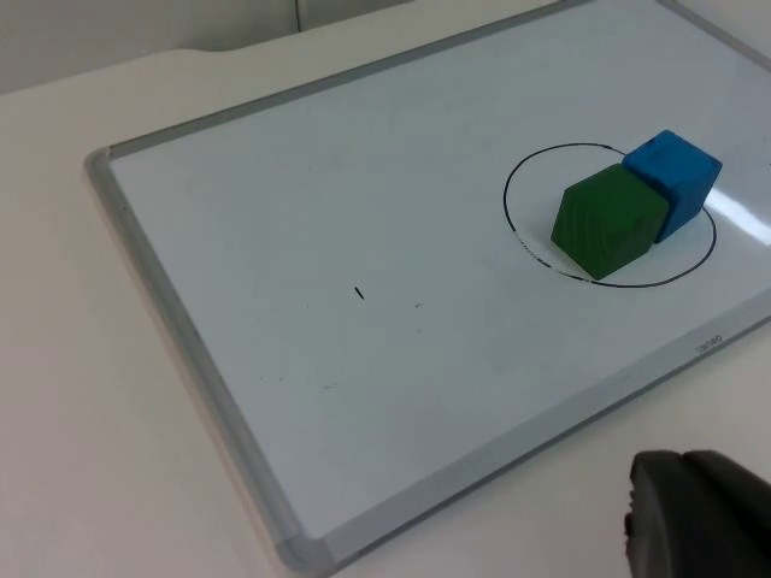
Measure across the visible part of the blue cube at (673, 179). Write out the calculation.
True size ≈ 6.5 cm
Endpoints: (647, 141), (696, 214)
Size in the image = √((696 − 647)² + (214 − 141)²) = 88 px
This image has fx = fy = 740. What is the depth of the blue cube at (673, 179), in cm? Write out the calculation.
Depth = focal length × true size / size in the image = 740 × 6.5 / 88 = 54.7 cm
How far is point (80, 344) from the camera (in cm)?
47.8
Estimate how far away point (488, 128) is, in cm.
62.4
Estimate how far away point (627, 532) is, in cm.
39.4
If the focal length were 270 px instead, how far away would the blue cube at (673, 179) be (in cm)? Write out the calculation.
Depth = focal length × true size / size in the image = 270 × 6.5 / 88 = 19.9 cm
